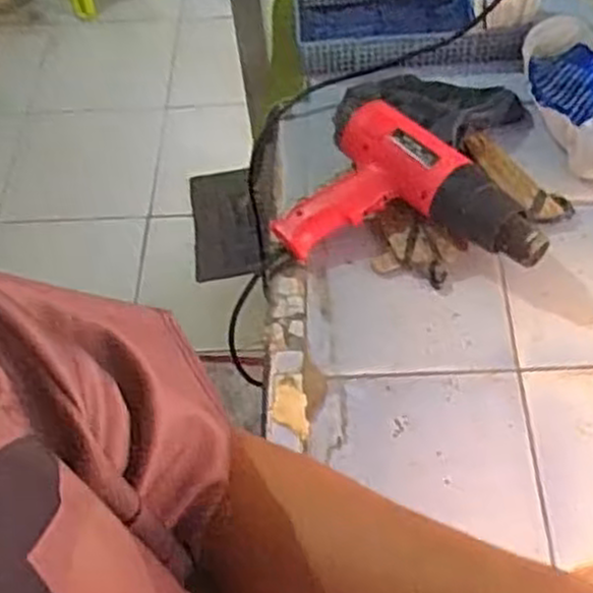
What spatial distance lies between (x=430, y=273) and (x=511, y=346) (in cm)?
11.0

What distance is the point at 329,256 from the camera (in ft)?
2.71

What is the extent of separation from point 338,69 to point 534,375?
1.505 feet

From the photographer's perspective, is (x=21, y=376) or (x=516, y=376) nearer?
(x=21, y=376)

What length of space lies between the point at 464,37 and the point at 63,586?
33.28 inches

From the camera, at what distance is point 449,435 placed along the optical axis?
0.72m

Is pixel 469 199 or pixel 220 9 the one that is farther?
pixel 220 9

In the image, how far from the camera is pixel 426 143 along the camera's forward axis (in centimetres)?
81.5

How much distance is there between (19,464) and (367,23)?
87.6cm

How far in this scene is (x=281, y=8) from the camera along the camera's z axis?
1045mm

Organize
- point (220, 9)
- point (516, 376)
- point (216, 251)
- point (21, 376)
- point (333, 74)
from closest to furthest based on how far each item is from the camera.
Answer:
point (21, 376) < point (516, 376) < point (333, 74) < point (216, 251) < point (220, 9)

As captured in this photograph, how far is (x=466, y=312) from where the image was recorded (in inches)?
31.23

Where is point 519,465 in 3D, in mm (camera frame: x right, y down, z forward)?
(194, 147, 696)

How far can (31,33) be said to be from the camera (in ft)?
7.44

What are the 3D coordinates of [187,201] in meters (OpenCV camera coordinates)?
(-0.290, -0.253, 2.147)

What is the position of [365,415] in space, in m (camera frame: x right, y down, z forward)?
(0.063, 0.108, 0.734)

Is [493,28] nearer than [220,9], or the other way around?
[493,28]

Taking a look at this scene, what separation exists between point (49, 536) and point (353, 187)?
60.6 centimetres

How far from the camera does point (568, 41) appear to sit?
0.96 metres

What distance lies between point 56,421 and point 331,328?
51.3 cm

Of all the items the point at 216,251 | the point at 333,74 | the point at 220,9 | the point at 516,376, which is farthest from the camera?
the point at 220,9

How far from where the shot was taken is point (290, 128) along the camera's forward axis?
95.9 cm

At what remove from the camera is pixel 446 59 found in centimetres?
96.5
